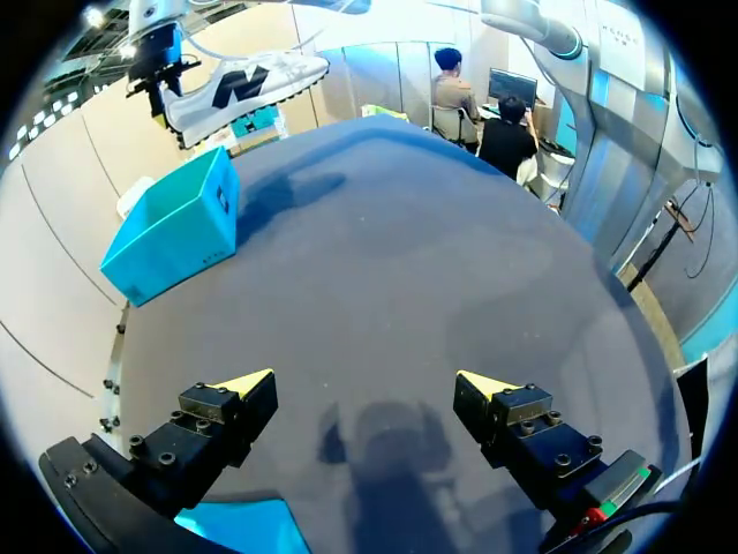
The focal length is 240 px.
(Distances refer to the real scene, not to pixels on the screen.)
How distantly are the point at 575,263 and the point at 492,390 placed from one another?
411 mm

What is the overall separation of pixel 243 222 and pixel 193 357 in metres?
0.312

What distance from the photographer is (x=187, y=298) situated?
365mm

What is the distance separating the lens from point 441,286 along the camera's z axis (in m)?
0.324

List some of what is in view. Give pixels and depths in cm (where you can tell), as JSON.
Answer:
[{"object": "shoebox", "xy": [174, 225], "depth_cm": 30.9}, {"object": "shoe", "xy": [243, 84]}]

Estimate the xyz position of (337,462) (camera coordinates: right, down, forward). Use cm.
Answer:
(-3.1, 18.7, 20.3)

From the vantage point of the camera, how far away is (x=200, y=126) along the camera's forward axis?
25.2 centimetres

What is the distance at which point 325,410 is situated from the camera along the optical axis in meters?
0.241

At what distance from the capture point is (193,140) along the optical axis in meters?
0.259

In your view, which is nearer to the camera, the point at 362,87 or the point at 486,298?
the point at 486,298

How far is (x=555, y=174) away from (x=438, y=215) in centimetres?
182.8

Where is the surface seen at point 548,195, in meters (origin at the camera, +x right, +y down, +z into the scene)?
(1.505, -0.721, 1.516)

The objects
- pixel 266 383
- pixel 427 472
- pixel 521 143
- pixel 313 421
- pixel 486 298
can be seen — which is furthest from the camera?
pixel 521 143

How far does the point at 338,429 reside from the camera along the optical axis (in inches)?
8.91

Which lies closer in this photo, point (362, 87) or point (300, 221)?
point (300, 221)

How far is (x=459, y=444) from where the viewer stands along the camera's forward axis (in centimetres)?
20.0

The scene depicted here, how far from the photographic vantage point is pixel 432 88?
1.429 metres

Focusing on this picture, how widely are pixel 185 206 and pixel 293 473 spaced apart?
0.407 meters
